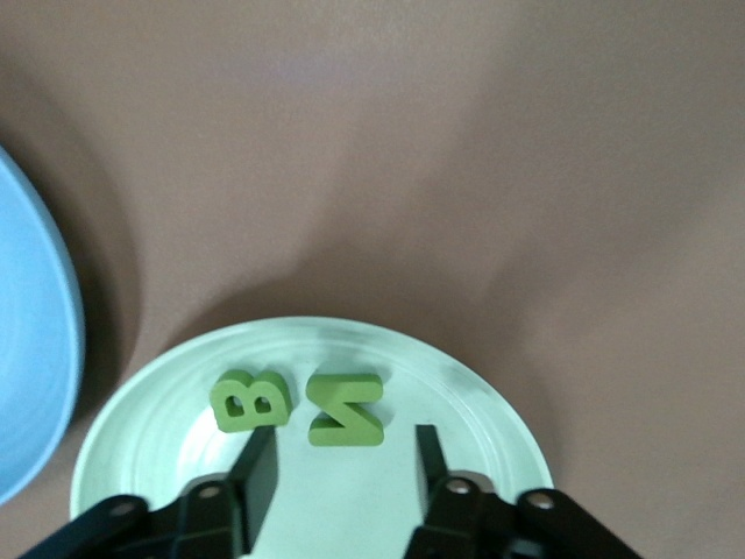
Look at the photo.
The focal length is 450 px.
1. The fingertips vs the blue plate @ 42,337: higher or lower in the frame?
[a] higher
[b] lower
b
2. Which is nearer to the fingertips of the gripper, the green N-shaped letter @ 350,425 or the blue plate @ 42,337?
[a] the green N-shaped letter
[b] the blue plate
a
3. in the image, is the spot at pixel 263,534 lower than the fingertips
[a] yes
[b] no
a
